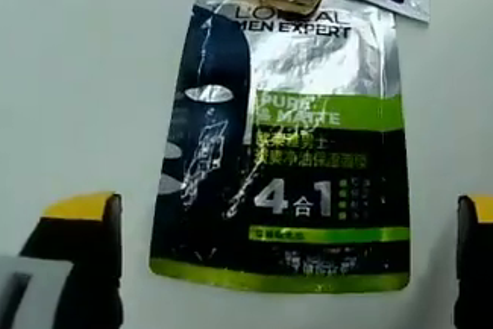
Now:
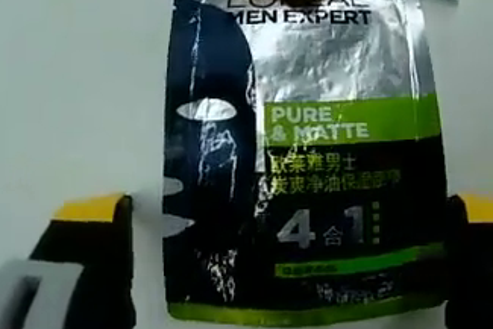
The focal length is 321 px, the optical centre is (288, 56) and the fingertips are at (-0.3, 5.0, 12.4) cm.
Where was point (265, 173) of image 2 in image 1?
[251, 146]
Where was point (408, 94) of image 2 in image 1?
[377, 94]
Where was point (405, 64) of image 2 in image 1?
[377, 70]
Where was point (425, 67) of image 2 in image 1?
[394, 74]
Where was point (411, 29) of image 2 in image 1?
[384, 44]
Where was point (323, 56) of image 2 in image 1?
[308, 59]
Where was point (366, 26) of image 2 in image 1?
[345, 39]
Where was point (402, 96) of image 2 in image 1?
[372, 95]
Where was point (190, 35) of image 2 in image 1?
[201, 36]
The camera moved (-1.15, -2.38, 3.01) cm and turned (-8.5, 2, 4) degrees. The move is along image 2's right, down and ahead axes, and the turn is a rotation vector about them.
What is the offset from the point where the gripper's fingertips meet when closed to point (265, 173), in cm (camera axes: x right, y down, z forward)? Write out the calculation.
Same point in image 1: (251, 146)
Lens distortion: small
Corrected for the turn = (251, 146) rotated by (8.5, -2, -4) degrees = (245, 99)
Disparity in y = 99 - 173 = -74 px
Pixels from centre = 99 - 56 = 43 px
Depth = (focal length * move down - pixels from centre * move ahead) / disparity = (321 * (-2.38) - 43 * 3.01) / (-74) = (-763.98 - 129.43) / (-74) = -893.41 / (-74) = 12.1 cm
Right of the camera ~ -0.9 cm
Down from the camera ~ 4.7 cm
From the fingertips = (right, down, depth) - fingertips = (-0.9, 4.7, 12.1) - (-0.3, 5.0, 12.4) = (-0.6, -0.3, -0.3) cm
Between the fingers? yes
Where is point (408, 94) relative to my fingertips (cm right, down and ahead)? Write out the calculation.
Same point in image 1: (377, 94)
Lens distortion: small
Corrected for the turn = (377, 94) rotated by (8.5, -2, -4) degrees = (365, 40)
Disparity in y = 40 - 94 = -54 px
Pixels from centre = 40 - 56 = -16 px
Depth = (focal length * move down - pixels from centre * move ahead) / disparity = (321 * (-2.38) - (-16) * 3.01) / (-54) = (-763.98 - (-48.16)) / (-54) = -715.82 / (-54) = 13.3 cm
Right of the camera ~ 5.2 cm
Down from the camera ~ 1.7 cm
From the fingertips = (right, down, depth) - fingertips = (5.2, 1.7, 13.3) - (-0.3, 5.0, 12.4) = (5.5, -3.3, 0.9) cm
Between the fingers? no
